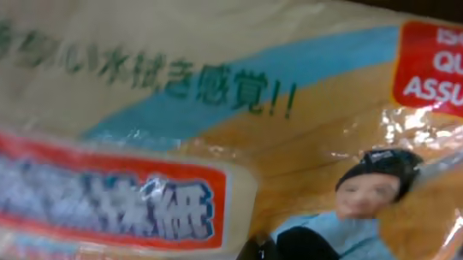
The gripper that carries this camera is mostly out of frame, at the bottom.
Prompt: Could you work out how far sideways the hand must move to line up with the packet at pixel (208, 124) in centimetres?
Response: left 1.7cm

Prompt: how far ahead along the gripper direction is the packet at pixel (208, 124)
[centimetres]
Response: 1.4cm

Prompt: What's the end-effector-frame vertical offset between the gripper's line and the packet at pixel (208, 124) in centimetres?
Response: up 4.2cm

